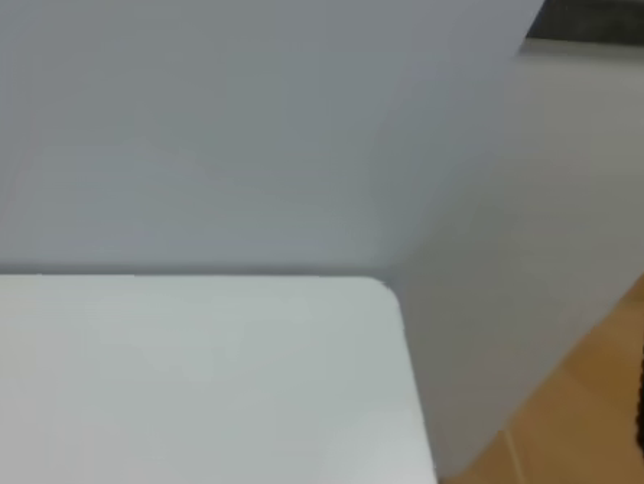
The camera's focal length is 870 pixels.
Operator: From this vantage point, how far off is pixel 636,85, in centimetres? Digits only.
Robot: 60.0
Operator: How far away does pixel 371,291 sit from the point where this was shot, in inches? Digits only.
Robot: 30.8
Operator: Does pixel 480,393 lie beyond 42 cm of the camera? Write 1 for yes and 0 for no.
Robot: 1
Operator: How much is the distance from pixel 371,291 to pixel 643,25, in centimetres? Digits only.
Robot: 33.0
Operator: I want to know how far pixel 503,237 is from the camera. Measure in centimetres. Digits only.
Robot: 74.0
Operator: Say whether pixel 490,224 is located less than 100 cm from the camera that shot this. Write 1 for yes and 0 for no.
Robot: 1
